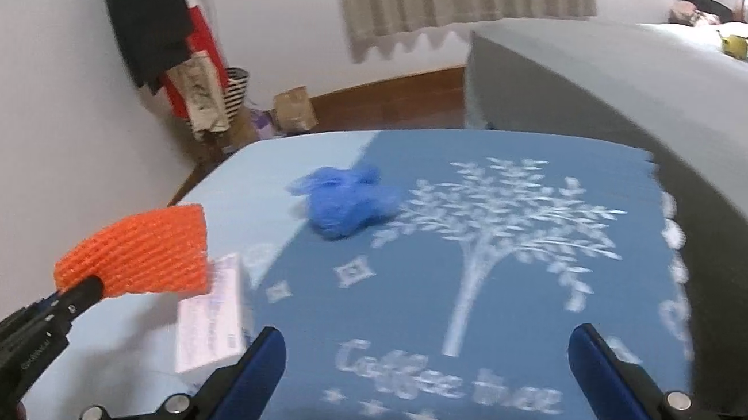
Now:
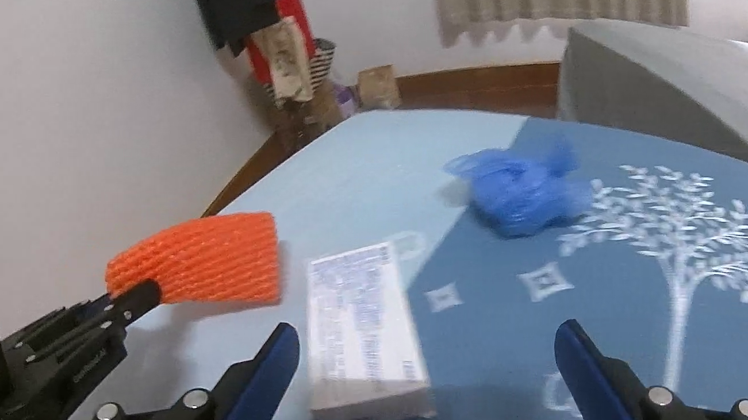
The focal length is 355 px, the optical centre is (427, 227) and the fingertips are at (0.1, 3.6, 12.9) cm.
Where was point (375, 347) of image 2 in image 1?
[214, 328]
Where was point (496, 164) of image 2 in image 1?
[320, 180]
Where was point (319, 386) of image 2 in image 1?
[183, 358]
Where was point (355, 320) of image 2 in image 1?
[207, 310]
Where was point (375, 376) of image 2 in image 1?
[212, 347]
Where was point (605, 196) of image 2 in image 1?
[426, 193]
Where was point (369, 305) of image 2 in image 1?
[215, 299]
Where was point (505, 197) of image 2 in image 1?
[320, 207]
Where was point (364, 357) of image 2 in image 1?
[208, 334]
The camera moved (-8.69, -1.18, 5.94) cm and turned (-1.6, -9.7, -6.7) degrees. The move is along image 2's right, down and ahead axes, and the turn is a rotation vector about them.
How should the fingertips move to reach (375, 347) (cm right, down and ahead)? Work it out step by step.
Match in image 1: (214, 328)
Lens distortion: too large to triangulate
Depth ≈ 16.0 cm
Right of the camera ≈ -2.5 cm
Down from the camera ≈ 5.7 cm
Offset = (right, down, depth) - fingertips = (-2.5, 5.7, 16.0) - (0.1, 3.6, 12.9) = (-2.6, 2.1, 3.1) cm
Would closing now pinch that exact spot? no
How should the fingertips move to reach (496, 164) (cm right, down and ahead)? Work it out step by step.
Match in image 1: (320, 180)
Lens distortion: small
With the camera's turn undone = (320, 180) rotated by (1.6, 9.7, 6.7) degrees = (389, 163)
Disparity in x = 389 - 496 = -107 px
Pixels from centre = 389 - 427 = -38 px
Depth = (focal length * move right - pixels from centre * move ahead) / disparity = (355 * (-8.69) - (-38) * 5.94) / (-107) = (-3084.95 - (-225.72)) / (-107) = -2859.23 / (-107) = 26.7 cm
Right of the camera ≈ 5.3 cm
Down from the camera ≈ -4.8 cm
Offset = (right, down, depth) - fingertips = (5.3, -4.8, 26.7) - (0.1, 3.6, 12.9) = (5.2, -8.4, 13.8) cm
Would closing now pinch that exact spot? no
